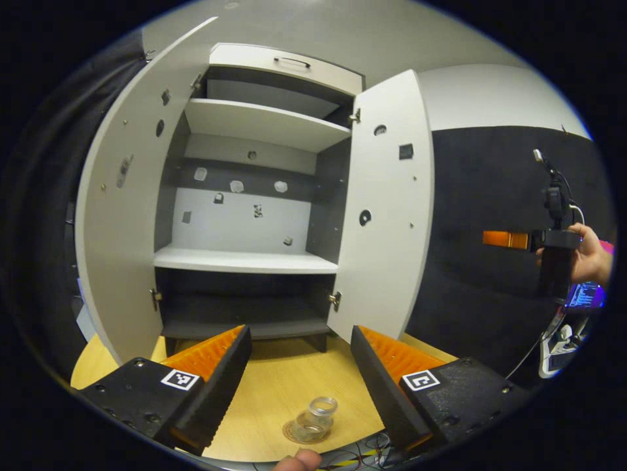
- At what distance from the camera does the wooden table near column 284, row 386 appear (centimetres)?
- I'd estimate 38.9 centimetres.
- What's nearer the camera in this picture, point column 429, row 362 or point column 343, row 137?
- Point column 429, row 362 is in front.
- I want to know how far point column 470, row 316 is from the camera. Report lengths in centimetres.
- 94.3 centimetres.
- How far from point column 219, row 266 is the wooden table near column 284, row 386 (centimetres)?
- Around 37.6 centimetres.
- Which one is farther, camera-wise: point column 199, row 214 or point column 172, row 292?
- Point column 199, row 214 is the farther one.
